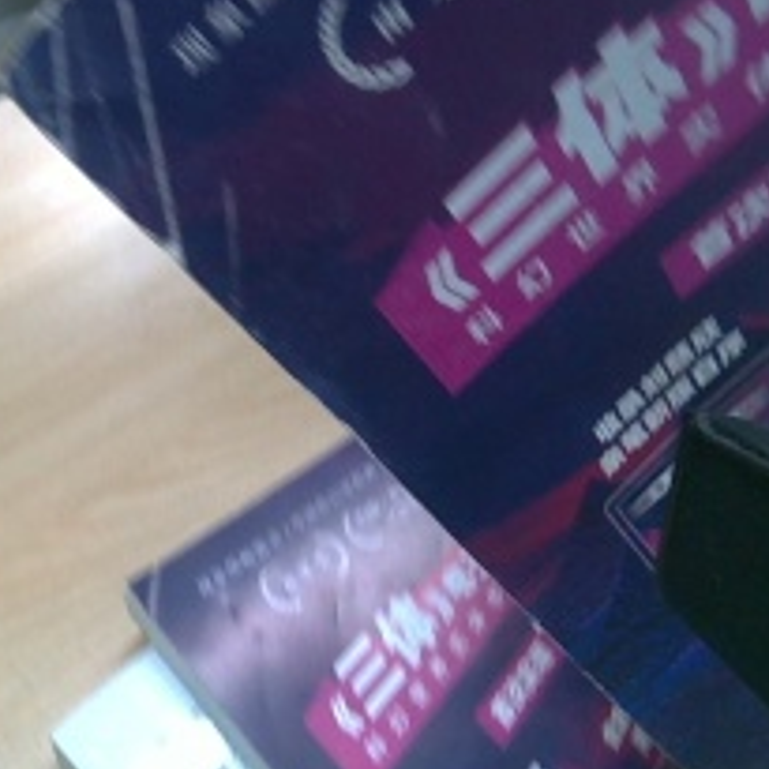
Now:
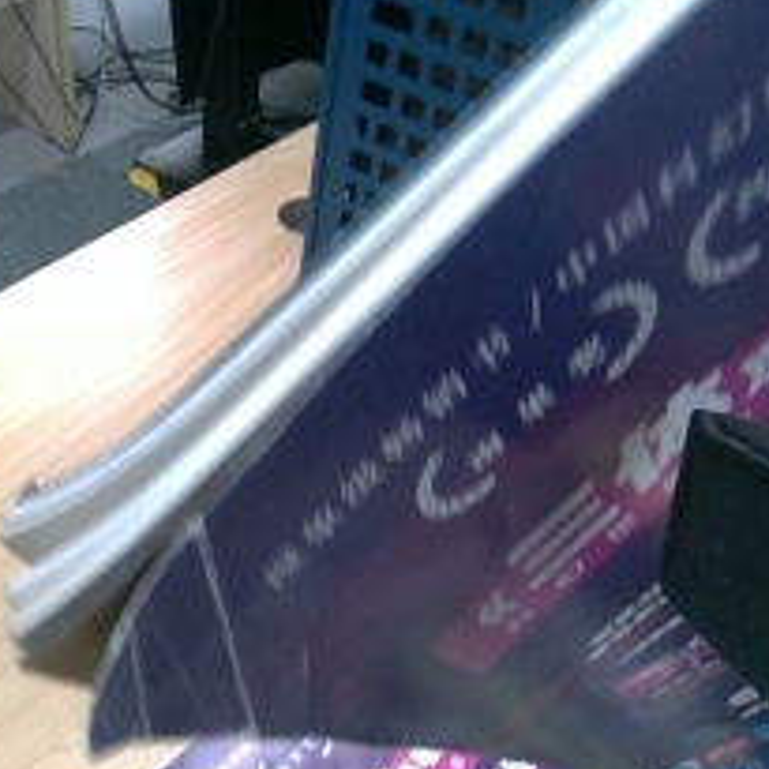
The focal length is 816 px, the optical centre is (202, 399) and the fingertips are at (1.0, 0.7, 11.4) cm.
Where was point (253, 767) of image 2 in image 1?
[254, 578]
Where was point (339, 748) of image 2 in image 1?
[356, 566]
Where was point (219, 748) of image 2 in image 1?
[216, 553]
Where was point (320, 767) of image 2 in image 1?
[333, 585]
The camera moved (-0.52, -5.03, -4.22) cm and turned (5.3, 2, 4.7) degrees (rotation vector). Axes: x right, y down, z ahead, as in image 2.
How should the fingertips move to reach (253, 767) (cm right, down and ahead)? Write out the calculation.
Same point in image 1: (254, 578)
Lens distortion: small
Corrected for the turn = (254, 578) rotated by (-5.3, -2, -4.7) degrees = (244, 655)
Disparity in y = 655 - 767 = -112 px
Pixels from centre = 655 - 399 = 256 px
Depth = (focal length * move down - pixels from centre * move ahead) / disparity = (816 * (-5.03) - 256 * (-4.22)) / (-112) = (-4104.48 - (-1080.32)) / (-112) = -3024.16 / (-112) = 27.0 cm
Right of the camera = (x - centre x) * depth / focal length = (253 - 202) * 27.0 / 816 = 1.7 cm
Down from the camera = (y - centre y) * depth / focal length = (767 - 399) * 27.0 / 816 = 12.2 cm
Offset = (right, down, depth) - fingertips = (1.7, 12.2, 27.0) - (1.0, 0.7, 11.4) = (0.7, 11.5, 15.6) cm
Between the fingers? no
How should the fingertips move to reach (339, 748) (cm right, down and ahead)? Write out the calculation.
Same point in image 1: (356, 566)
Lens distortion: small
Corrected for the turn = (356, 566) rotated by (-5.3, -2, -4.7) degrees = (346, 633)
Disparity in y = 633 - 748 = -115 px
Pixels from centre = 633 - 399 = 234 px
Depth = (focal length * move down - pixels from centre * move ahead) / disparity = (816 * (-5.03) - 234 * (-4.22)) / (-115) = (-4104.48 - (-987.48)) / (-115) = -3117 / (-115) = 27.1 cm
Right of the camera = (x - centre x) * depth / focal length = (339 - 202) * 27.1 / 816 = 4.5 cm
Down from the camera = (y - centre y) * depth / focal length = (748 - 399) * 27.1 / 816 = 11.6 cm
Offset = (right, down, depth) - fingertips = (4.5, 11.6, 27.1) - (1.0, 0.7, 11.4) = (3.5, 10.9, 15.7) cm
Between the fingers? no
